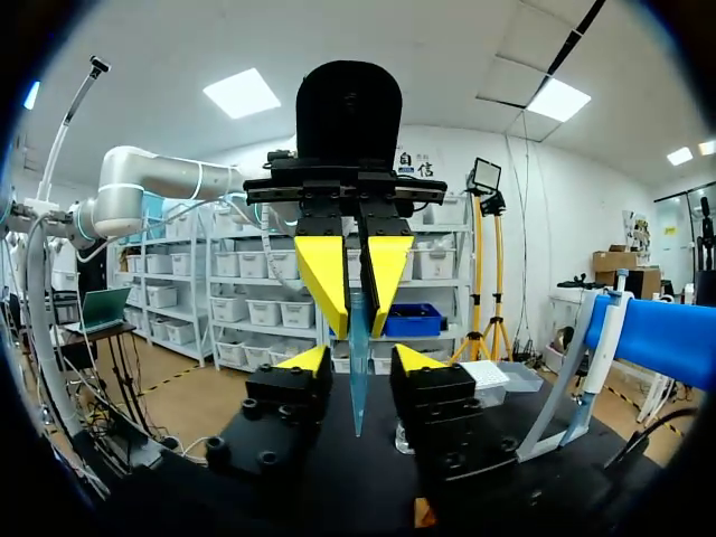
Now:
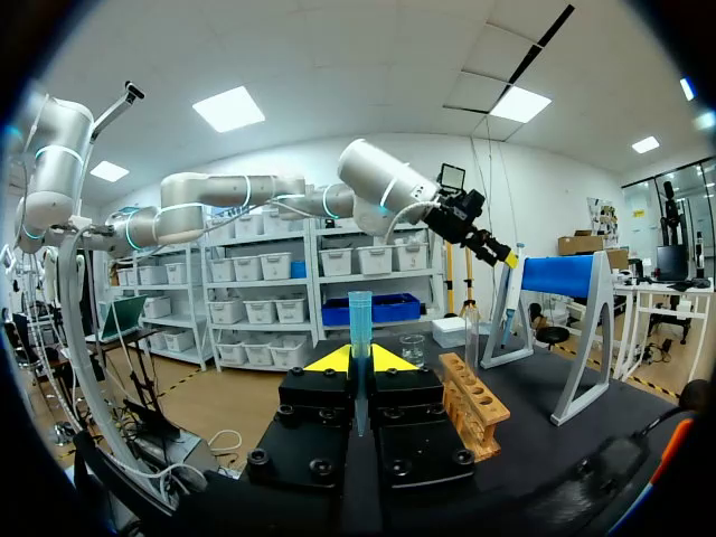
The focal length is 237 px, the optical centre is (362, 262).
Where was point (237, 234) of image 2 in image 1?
[244, 226]
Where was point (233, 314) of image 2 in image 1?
[234, 313]
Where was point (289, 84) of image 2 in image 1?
[304, 66]
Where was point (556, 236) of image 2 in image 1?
[591, 250]
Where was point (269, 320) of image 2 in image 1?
[272, 322]
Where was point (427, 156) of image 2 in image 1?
[459, 151]
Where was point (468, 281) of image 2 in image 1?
[497, 295]
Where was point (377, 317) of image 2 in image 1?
[391, 330]
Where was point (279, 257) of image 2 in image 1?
[286, 255]
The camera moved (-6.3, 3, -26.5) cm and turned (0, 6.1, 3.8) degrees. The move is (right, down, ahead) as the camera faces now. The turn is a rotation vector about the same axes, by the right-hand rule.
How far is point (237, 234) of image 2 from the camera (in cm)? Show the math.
In image 1: (244, 226)
Lens distortion: too large to triangulate
Depth by eye ~ 208.6 cm
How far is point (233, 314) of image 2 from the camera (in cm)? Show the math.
In image 1: (234, 313)
Lens distortion: too large to triangulate
Depth by eye ~ 204.9 cm
